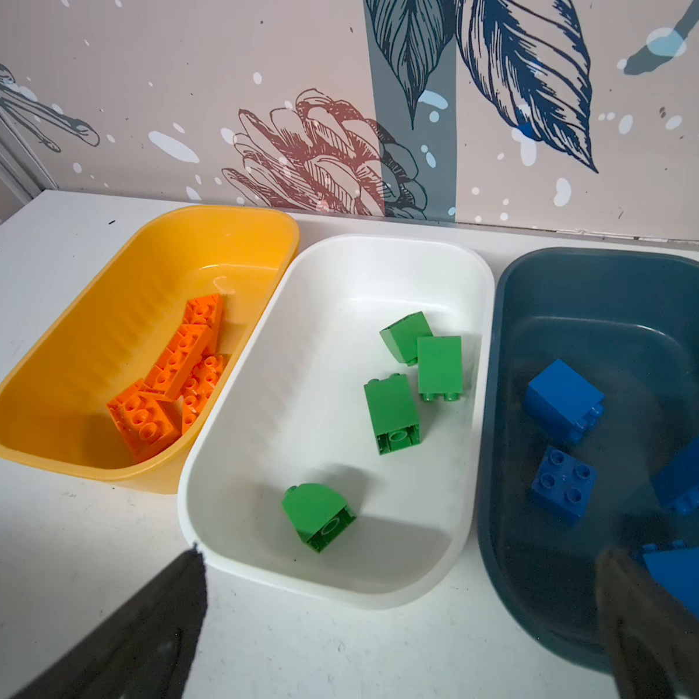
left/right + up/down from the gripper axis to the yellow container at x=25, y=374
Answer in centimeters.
26.8 to the left, then 5.9 down
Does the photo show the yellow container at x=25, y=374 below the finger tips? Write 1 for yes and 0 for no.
0
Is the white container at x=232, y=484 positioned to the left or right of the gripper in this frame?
left
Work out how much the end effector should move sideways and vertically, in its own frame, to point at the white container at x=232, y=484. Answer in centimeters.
10.6 to the left, then 10.2 down
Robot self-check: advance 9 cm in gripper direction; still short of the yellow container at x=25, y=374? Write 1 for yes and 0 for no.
1
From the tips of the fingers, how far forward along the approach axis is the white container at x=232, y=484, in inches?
5.0
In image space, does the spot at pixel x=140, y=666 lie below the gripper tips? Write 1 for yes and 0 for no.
1
